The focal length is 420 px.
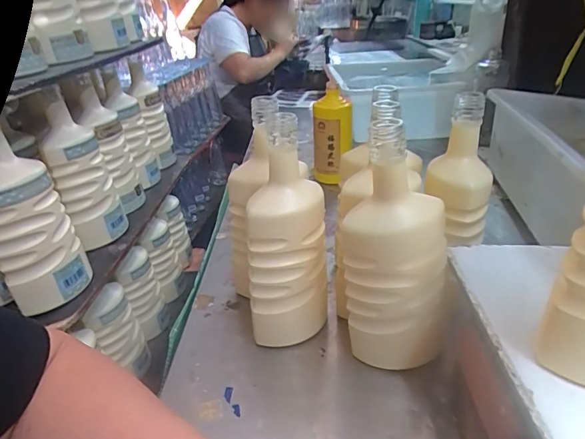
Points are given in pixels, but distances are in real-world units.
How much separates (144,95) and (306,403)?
0.65 metres

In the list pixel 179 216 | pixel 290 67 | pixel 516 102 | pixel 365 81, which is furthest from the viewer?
pixel 290 67

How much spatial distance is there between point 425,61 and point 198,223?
0.81 m

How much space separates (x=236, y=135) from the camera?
1.56m

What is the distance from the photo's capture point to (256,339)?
0.49 meters

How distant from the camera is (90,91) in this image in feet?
2.14

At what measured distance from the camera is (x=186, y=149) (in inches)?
47.32

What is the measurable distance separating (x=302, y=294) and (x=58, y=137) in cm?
40.0

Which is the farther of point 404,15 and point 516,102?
point 404,15

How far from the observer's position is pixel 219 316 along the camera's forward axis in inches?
20.97

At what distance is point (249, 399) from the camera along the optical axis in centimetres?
42.8

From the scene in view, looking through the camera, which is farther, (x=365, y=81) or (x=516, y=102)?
(x=365, y=81)

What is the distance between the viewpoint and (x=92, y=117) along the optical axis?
0.66 meters

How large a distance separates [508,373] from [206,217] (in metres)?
1.17

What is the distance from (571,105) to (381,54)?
63.1cm

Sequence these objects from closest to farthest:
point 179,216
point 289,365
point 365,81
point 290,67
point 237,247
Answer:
point 289,365, point 237,247, point 179,216, point 365,81, point 290,67

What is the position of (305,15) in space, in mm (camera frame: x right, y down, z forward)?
(56, -887, 1830)

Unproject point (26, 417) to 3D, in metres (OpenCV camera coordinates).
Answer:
(-0.167, 0.125, 0.265)

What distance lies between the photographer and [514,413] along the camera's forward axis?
0.28 m

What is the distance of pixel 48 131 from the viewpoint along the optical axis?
1.883ft

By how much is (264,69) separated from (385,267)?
1.07 m

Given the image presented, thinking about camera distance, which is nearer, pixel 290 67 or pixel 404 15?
pixel 404 15

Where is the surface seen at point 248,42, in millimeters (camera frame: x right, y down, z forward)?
(-136, -552, 1314)
